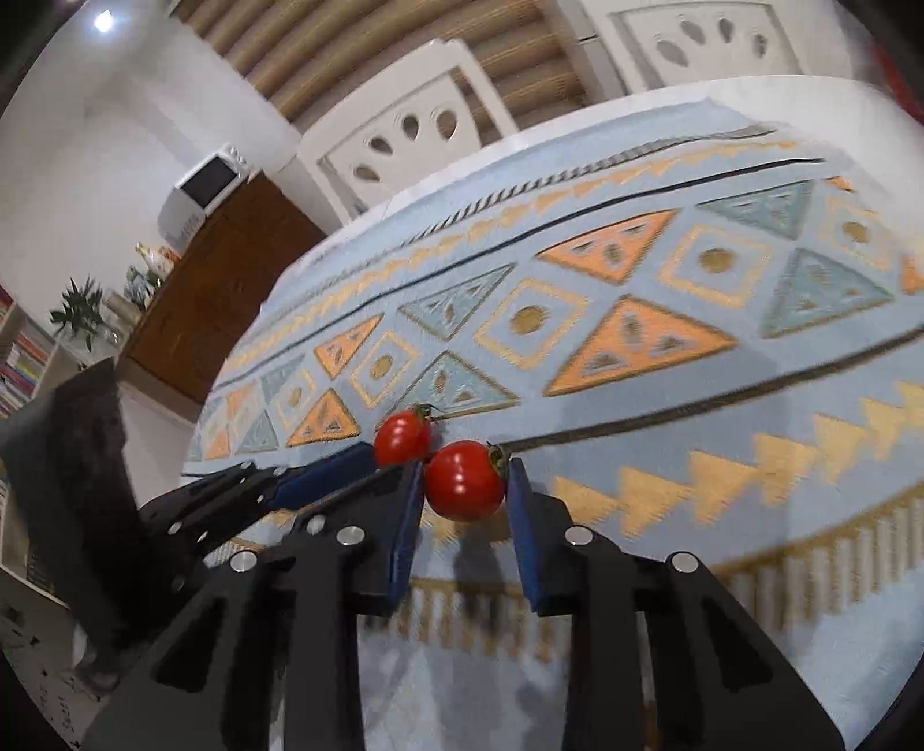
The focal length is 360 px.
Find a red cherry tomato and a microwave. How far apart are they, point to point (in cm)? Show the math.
Red cherry tomato: pixel (463, 483), depth ≈ 11.5 cm
Microwave: pixel (200, 191), depth ≈ 108.1 cm
Difference across the image ≈ 143.8 cm
Depth difference = 108.1 − 11.5 = 96.6 cm
Total distance = √(difference across the image² + depth difference²) = √(143.8² + 96.6²) = 173.2 cm
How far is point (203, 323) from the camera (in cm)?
106.6
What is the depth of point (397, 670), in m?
0.118
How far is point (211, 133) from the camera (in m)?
1.167
